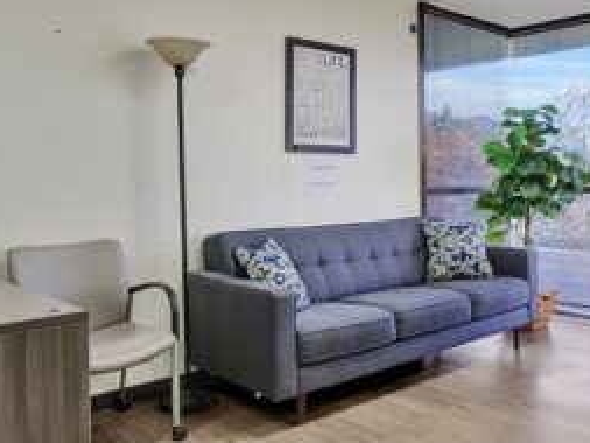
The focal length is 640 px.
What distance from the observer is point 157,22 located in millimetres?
3637

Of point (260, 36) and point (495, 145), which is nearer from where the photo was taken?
point (260, 36)

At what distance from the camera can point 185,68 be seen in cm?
348

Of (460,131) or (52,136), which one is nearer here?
(52,136)

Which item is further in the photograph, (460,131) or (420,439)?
(460,131)

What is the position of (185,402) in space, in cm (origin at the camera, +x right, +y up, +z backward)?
(-52, -92, -359)

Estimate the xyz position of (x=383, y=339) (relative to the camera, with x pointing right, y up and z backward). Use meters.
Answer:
(0.49, -0.62, -3.40)

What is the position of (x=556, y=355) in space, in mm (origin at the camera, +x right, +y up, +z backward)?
(1729, -891, -4041)

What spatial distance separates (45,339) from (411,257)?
2.71m

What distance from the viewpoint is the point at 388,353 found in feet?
11.4

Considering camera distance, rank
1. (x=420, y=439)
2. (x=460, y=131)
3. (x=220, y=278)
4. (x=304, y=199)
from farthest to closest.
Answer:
(x=460, y=131), (x=304, y=199), (x=220, y=278), (x=420, y=439)

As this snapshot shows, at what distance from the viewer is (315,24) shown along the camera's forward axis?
13.8ft

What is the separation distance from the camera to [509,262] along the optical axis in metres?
4.30

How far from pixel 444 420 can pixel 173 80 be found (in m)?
2.31

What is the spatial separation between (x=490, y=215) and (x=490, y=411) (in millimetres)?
2174

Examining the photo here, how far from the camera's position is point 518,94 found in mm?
5397

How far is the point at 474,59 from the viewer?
5.20 metres

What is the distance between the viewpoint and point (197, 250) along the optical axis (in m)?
3.84

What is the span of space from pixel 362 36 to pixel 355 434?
2.70 m

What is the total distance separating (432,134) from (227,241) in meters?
2.04

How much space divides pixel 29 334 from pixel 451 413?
1992mm

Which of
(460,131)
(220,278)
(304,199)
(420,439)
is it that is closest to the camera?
(420,439)

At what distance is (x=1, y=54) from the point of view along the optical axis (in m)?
3.22
